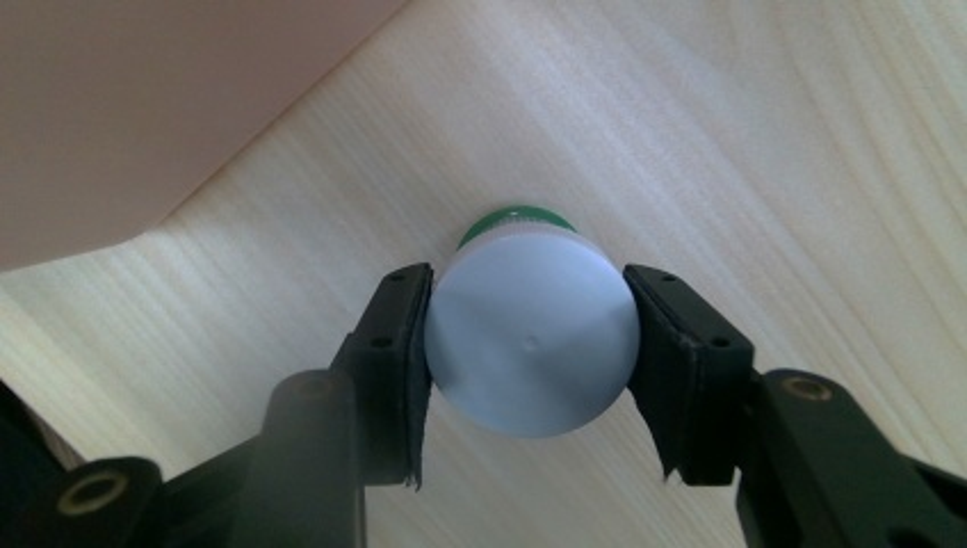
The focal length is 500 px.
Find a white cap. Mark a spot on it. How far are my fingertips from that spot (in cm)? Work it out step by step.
Where the fingertips would meet: pixel (521, 302), depth ≈ 11.2 cm
White cap: pixel (532, 313), depth ≈ 8.5 cm
Ahead = object depth - fingertip depth = 8.5 - 11.2 = -2.7 cm
Right of the fingertips ≈ 0.0 cm
Down from the fingertips ≈ 0.0 cm
Distance = √(ahead² + right² + down²) = √((-2.7)² + 0.0² + 0.0²) = 2.7 cm
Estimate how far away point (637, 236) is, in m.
0.148
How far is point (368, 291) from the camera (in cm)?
15.4
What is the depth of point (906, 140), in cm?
13.9
